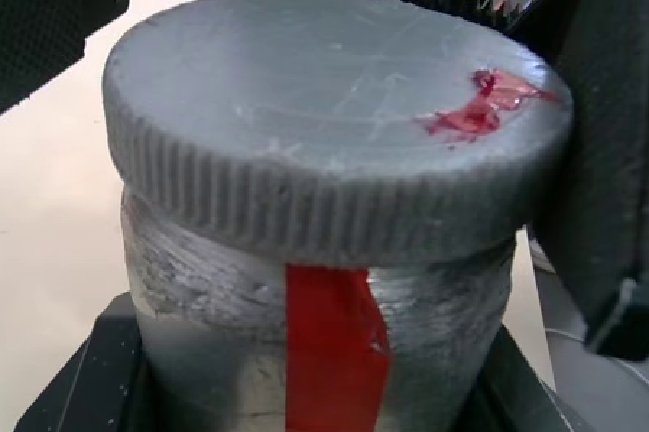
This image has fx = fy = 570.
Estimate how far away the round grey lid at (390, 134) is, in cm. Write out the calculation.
Real size ≈ 4.4 cm
Endpoints: (106, 109), (561, 150)
Size in the image = √((561 − 106)² + (150 − 109)²) = 457 px
Distance from the camera = focal length × real size / size in the image = 570 × 4.4 / 457 = 5.5 cm
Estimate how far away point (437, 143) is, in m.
0.05
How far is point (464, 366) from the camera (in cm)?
6.1
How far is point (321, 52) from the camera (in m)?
0.06
